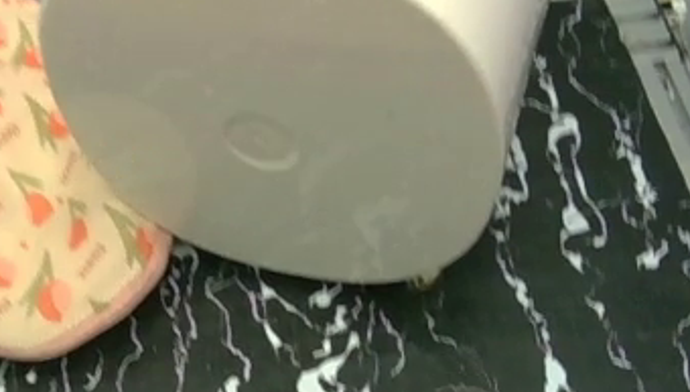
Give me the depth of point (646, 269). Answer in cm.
about 53.3 cm

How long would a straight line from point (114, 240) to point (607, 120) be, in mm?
about 327 mm

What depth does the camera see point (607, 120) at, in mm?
about 607 mm

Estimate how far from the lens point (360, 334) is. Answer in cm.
about 51.0 cm

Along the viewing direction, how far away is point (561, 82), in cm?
about 62.9 cm

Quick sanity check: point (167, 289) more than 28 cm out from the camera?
yep

